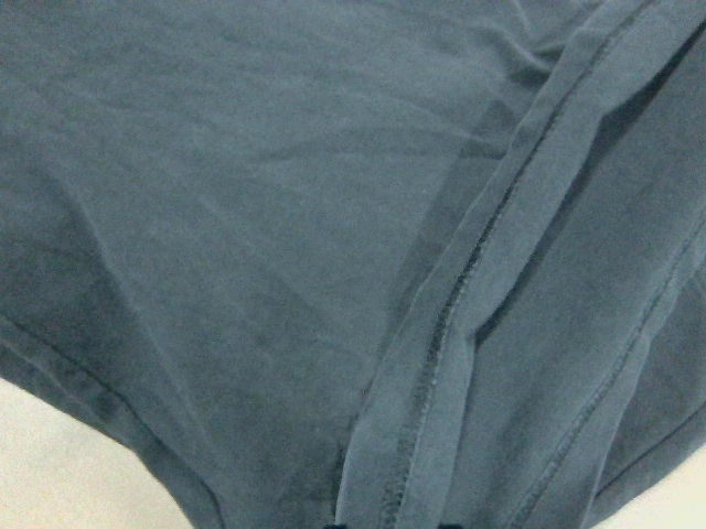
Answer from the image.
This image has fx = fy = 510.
the spot at pixel column 260, row 451 z distance from camera: 167 mm
the spot at pixel column 328, row 484 z distance from camera: 171 mm
the spot at pixel column 463, row 393 z distance from camera: 176 mm
the spot at pixel column 248, row 353 z distance from camera: 175 mm
